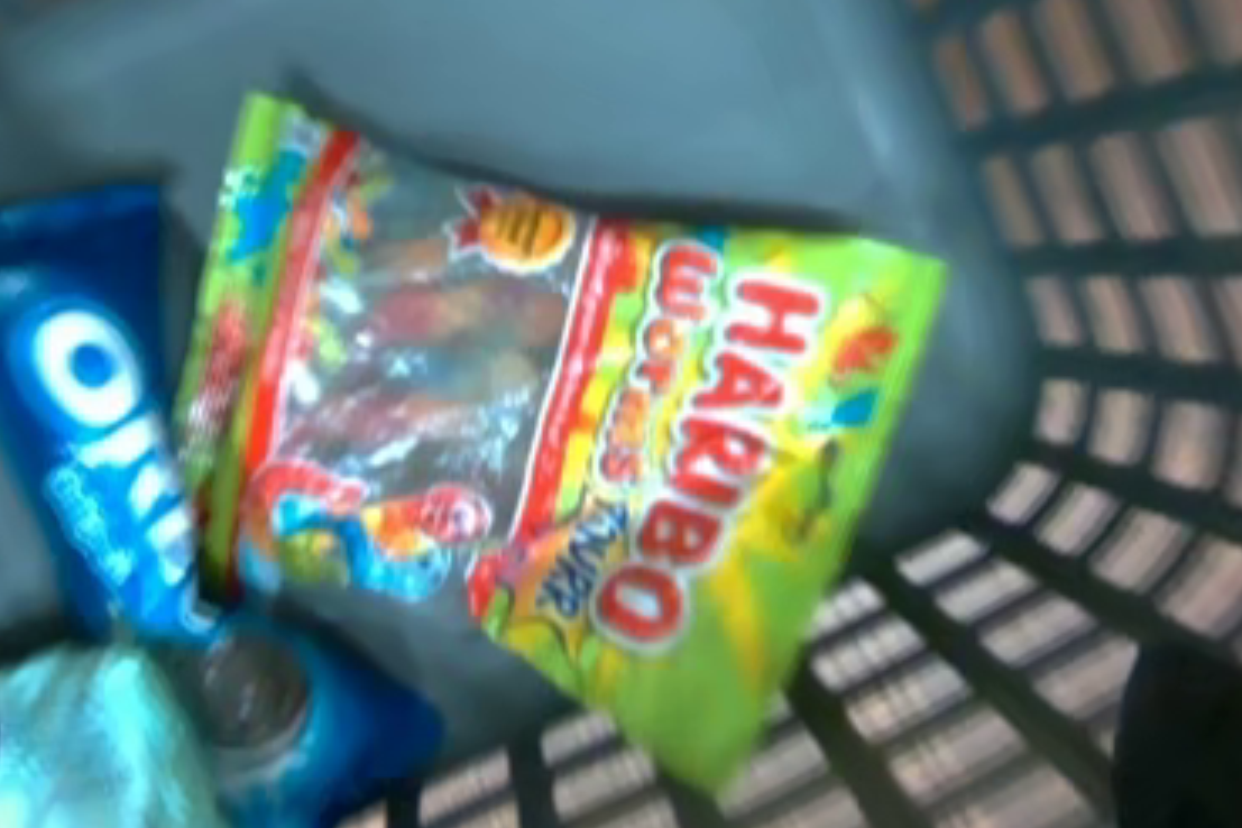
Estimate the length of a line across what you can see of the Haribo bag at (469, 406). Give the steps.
Real span ≈ 17.7 cm
Edge pixels: (200, 317), (848, 533)
Apparent span = √((848 − 200)² + (533 − 317)²) = 683 px
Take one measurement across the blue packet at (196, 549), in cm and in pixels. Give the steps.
Real span ≈ 17.8 cm
Edge pixels: (18, 206), (335, 818)
Apparent span = √((335 − 18)² + (818 − 206)²) = 689 px
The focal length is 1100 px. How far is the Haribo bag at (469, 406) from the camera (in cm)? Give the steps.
Distance from the camera = focal length × real span / apparent span = 1100 × 17.7 / 683 = 28.5 cm
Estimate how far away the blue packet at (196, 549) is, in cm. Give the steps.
Distance from the camera = focal length × real span / apparent span = 1100 × 17.8 / 689 = 28.4 cm
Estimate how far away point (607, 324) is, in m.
0.28
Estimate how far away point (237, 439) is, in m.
0.28
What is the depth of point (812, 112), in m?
0.31
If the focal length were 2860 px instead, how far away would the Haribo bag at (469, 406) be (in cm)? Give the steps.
Distance from the camera = focal length × real span / apparent span = 2860 × 17.7 / 683 = 74.1 cm
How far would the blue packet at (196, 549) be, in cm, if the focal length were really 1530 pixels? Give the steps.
Distance from the camera = focal length × real span / apparent span = 1530 × 17.8 / 689 = 39.5 cm
